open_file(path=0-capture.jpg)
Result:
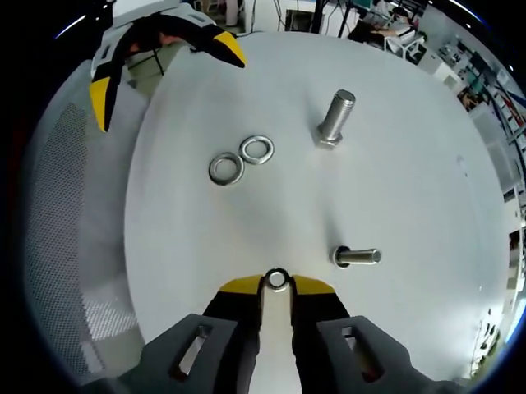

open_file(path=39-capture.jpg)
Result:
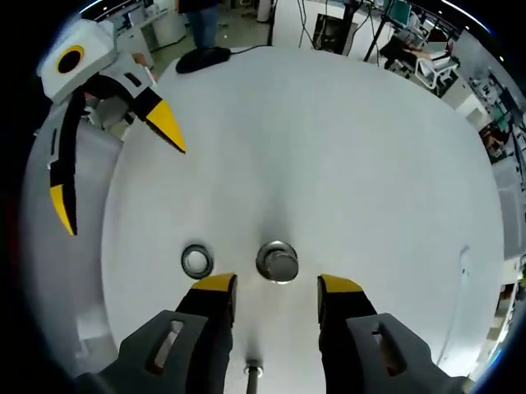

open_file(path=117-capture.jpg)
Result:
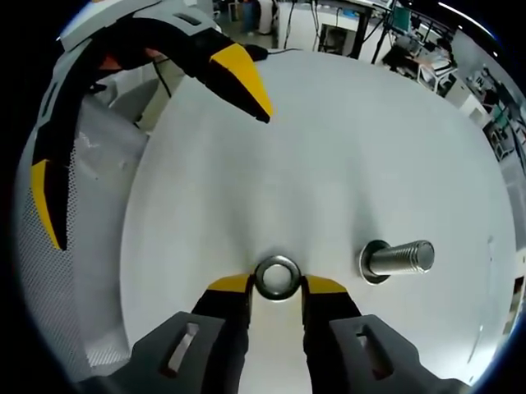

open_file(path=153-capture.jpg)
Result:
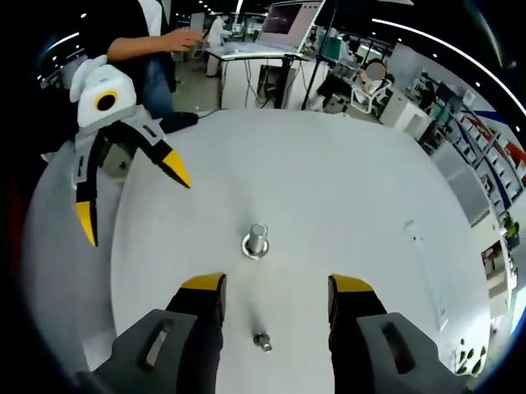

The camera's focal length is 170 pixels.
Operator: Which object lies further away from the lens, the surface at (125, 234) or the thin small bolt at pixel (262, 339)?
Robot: surface at (125, 234)
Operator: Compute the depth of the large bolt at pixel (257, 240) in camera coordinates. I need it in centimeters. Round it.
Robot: 19
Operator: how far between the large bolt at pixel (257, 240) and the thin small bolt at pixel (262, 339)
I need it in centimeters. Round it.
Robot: 12
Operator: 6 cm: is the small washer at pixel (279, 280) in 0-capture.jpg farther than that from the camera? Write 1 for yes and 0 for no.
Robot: 1
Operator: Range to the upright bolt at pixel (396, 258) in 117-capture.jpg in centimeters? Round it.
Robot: 8
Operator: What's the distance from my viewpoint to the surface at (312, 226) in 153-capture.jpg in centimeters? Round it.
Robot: 27
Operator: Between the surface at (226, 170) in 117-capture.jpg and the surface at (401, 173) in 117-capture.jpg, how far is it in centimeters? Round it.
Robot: 18
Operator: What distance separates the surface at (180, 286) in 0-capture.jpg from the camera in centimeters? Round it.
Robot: 13
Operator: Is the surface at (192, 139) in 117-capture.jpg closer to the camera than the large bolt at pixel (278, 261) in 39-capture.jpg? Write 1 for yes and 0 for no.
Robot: 0
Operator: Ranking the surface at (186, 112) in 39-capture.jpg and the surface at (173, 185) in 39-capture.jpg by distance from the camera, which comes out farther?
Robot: surface at (186, 112) in 39-capture.jpg
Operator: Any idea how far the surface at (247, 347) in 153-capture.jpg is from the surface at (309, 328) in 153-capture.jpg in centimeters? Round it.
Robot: 8
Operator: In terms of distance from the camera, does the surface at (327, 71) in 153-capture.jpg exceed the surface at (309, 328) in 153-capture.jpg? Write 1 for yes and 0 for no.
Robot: 1
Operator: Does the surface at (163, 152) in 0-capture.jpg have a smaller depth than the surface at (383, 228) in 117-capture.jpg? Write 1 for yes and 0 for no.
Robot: 0
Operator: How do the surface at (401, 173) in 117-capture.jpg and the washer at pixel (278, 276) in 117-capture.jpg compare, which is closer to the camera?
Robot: washer at pixel (278, 276) in 117-capture.jpg
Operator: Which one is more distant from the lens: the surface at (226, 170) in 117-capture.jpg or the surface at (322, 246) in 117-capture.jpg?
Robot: surface at (226, 170) in 117-capture.jpg
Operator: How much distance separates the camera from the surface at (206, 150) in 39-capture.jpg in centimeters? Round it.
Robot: 19
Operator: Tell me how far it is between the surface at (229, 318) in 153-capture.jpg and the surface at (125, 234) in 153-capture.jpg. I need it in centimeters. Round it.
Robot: 21
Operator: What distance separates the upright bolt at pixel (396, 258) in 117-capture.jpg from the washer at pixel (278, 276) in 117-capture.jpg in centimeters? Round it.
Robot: 8
